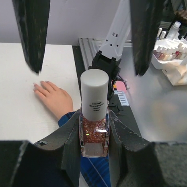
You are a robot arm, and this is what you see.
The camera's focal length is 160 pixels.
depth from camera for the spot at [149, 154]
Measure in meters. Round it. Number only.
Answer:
0.04
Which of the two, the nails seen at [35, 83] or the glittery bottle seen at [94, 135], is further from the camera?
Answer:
nails
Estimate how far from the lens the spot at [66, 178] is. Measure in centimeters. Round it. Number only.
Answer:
7
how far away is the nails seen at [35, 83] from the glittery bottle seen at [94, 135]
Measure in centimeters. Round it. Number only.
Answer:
46
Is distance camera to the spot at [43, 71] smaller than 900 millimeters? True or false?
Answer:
True.
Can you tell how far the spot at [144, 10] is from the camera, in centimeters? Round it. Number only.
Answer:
8
